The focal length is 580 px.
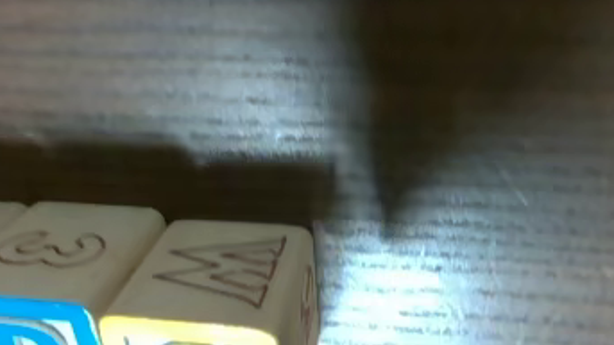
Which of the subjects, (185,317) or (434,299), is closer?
(185,317)

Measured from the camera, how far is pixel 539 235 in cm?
10.3

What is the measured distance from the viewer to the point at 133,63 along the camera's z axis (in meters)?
0.105

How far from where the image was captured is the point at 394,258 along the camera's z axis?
0.112 meters

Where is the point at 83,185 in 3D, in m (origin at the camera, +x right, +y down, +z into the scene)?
(-0.045, 0.003, 0.118)

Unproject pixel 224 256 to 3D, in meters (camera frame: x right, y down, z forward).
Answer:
(-0.015, 0.015, 0.104)

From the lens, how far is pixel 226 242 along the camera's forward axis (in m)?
0.108

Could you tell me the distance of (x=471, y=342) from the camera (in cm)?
11.7

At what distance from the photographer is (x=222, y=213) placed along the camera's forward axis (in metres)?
0.115

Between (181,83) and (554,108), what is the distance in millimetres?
63

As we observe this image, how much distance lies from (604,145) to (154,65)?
3.05 inches

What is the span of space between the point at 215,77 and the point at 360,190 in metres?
0.033

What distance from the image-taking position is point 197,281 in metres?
0.097

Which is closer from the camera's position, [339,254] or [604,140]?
[604,140]

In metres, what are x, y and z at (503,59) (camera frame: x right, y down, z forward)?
(0.031, -0.018, 0.092)

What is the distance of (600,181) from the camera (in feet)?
0.318

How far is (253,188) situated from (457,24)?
0.155ft

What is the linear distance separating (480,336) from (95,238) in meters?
0.078

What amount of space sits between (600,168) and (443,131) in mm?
27

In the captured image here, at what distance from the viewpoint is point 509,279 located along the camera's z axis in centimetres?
10.9
